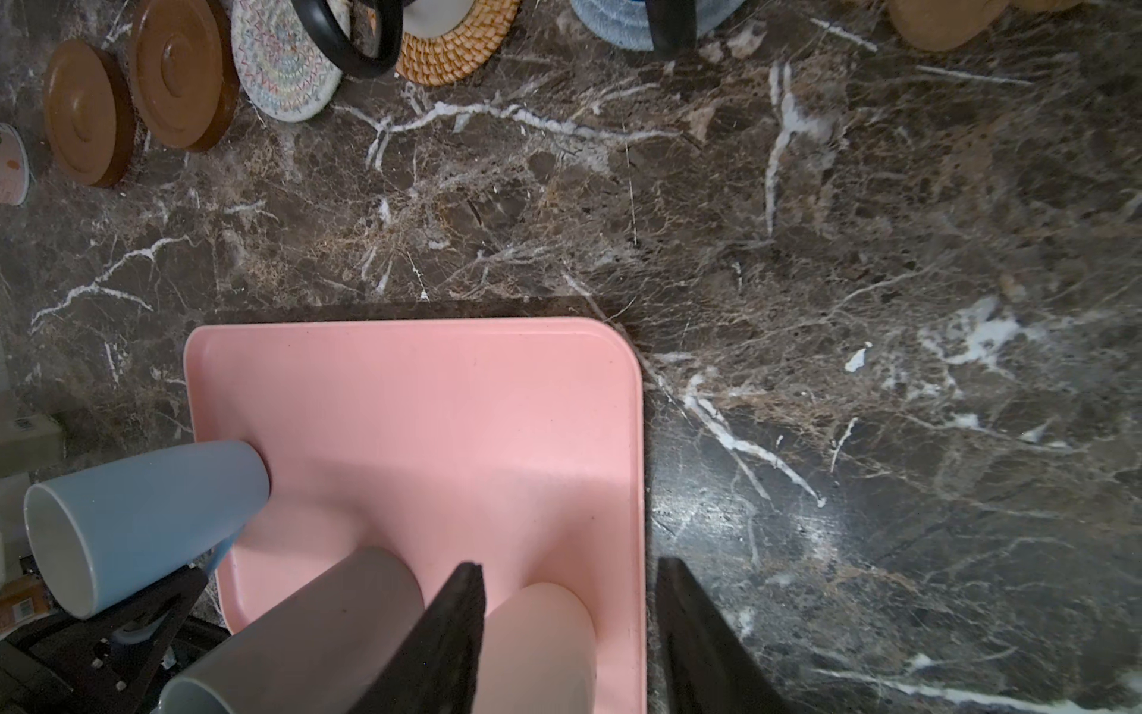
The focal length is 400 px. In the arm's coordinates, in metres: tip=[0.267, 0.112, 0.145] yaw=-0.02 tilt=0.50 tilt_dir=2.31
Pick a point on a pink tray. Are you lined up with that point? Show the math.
Pink tray: at (433, 403)
Spot straight below the gripper: (653, 424)
Offset right in the image ≈ -0.144 m
Offset up in the image ≈ 0.001 m
Image right, in the arm's axes = (cos(yaw), sin(yaw)) = (cos(-0.02), sin(-0.02)) = (1.000, -0.020)
Image up, in the arm's axes = (-sin(yaw), cos(yaw)) = (0.020, 1.000)
Move = offset right × image right + offset up × image up = -0.144 × (1.000, -0.020) + 0.001 × (0.020, 1.000) = (-0.144, 0.004) m
Target = tip + move = (0.267, 0.112) + (-0.144, 0.004) = (0.123, 0.116) m
Distance to move = √((-0.144)² + 0.004²) = 0.144 m
Lined up (within 0.02 m)? 0.144 ≥ 0.02, so no
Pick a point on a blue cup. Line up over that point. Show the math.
Blue cup: at (143, 514)
Spot straight below the gripper: (653, 424)
Offset right in the image ≈ -0.304 m
Offset up in the image ≈ -0.060 m
Image right, in the arm's axes = (cos(yaw), sin(yaw)) = (cos(-0.02), sin(-0.02)) = (1.000, -0.020)
Image up, in the arm's axes = (-sin(yaw), cos(yaw)) = (0.020, 1.000)
Move = offset right × image right + offset up × image up = -0.304 × (1.000, -0.020) + (-0.060) × (0.020, 1.000) = (-0.305, -0.054) m
Target = tip + move = (0.267, 0.112) + (-0.305, -0.054) = (-0.038, 0.058) m
Distance to move = √((-0.305)² + (-0.054)²) = 0.310 m
Lined up to begin with (within 0.02 m)? 0.310 ≥ 0.02, so no
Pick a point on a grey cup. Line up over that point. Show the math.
Grey cup: at (320, 617)
Spot straight below the gripper: (653, 424)
Offset right in the image ≈ -0.186 m
Offset up in the image ≈ -0.113 m
Image right, in the arm's axes = (cos(yaw), sin(yaw)) = (cos(-0.02), sin(-0.02)) = (1.000, -0.020)
Image up, in the arm's axes = (-sin(yaw), cos(yaw)) = (0.020, 1.000)
Move = offset right × image right + offset up × image up = -0.186 × (1.000, -0.020) + (-0.113) × (0.020, 1.000) = (-0.188, -0.109) m
Target = tip + move = (0.267, 0.112) + (-0.188, -0.109) = (0.079, 0.003) m
Distance to move = √((-0.188)² + (-0.109)²) = 0.217 m
Lined up to begin with (within 0.02 m)? 0.217 ≥ 0.02, so no
